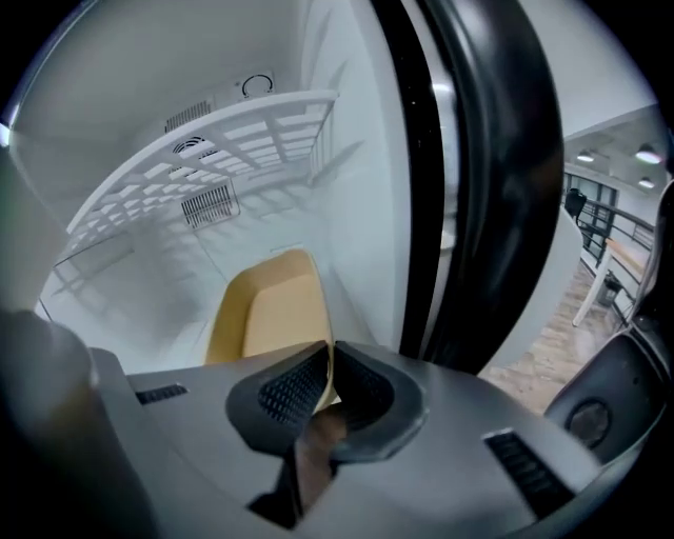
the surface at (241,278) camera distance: 17.7 cm
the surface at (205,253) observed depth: 23.5 cm
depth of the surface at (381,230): 7.1 cm
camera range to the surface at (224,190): 20.7 cm
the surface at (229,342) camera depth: 13.7 cm
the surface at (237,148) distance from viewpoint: 9.6 cm
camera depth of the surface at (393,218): 6.1 cm
